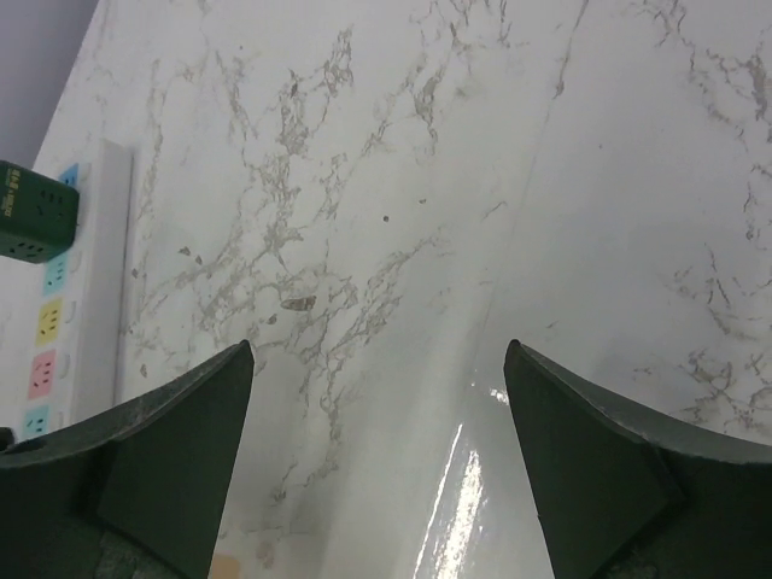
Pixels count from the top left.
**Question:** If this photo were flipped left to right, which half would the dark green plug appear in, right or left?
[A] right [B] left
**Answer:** [A]

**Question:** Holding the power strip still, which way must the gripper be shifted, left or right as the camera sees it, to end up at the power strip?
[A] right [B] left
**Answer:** [B]

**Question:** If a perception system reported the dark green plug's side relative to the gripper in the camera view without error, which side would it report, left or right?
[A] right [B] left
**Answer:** [B]

